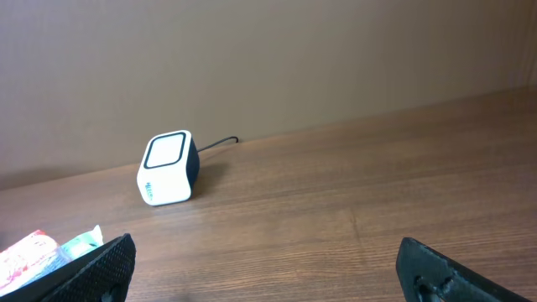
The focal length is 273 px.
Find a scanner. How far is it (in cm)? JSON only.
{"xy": [168, 168], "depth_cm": 45.5}
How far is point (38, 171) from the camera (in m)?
0.692
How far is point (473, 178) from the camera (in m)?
0.362
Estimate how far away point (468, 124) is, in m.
0.481
